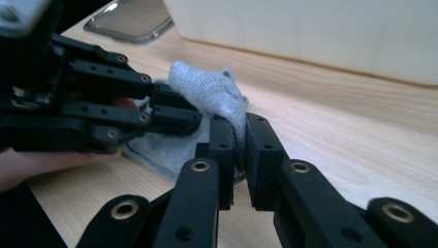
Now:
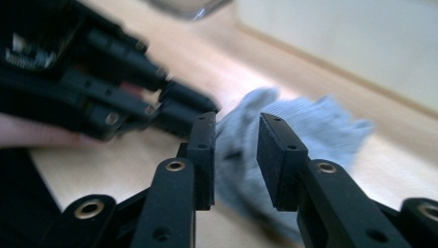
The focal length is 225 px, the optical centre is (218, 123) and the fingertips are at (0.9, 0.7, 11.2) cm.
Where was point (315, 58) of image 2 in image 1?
[239, 48]
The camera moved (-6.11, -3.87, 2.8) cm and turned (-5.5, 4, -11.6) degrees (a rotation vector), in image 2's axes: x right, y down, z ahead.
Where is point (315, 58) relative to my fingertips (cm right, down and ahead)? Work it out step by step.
In image 1: (239, 48)
Lens distortion: small
With the camera's turn undone = (239, 48) rotated by (5.5, -4, 11.6) degrees = (241, 28)
Disparity in x = 241 − 315 = -74 px
Pixels from centre = 241 − 218 = 23 px
Depth = (focal length × move right − pixels from centre × move ahead) / disparity = (225 × (-6.11) − 23 × 2.8) / (-74) = (-1374.75 − 64.4) / (-74) = -1439.15 / (-74) = 19.4 cm
Right of the camera = (x − centre x) × depth / focal length = (315 − 218) × 19.4 / 225 = 8.4 cm
Down from the camera = (y − centre y) × depth / focal length = (58 − 123) × 19.4 / 225 = -5.6 cm
Offset = (right, down, depth) − fingertips = (8.4, -5.6, 19.4) − (0.9, 0.7, 11.2) = (7.5, -6.3, 8.2) cm
Between the fingers? no
